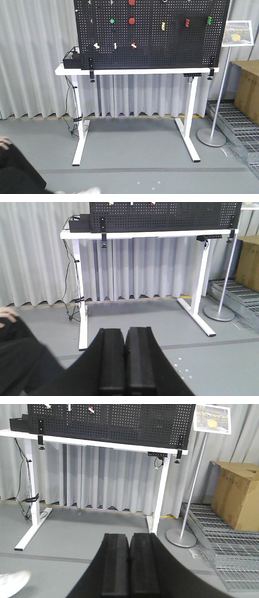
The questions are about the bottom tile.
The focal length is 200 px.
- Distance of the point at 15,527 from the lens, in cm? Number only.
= 173.5
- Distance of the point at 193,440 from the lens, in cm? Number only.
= 191.2
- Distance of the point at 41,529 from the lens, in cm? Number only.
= 175.6
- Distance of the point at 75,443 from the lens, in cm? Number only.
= 124.5
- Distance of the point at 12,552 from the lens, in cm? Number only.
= 144.7
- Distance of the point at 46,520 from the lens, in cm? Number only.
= 189.7
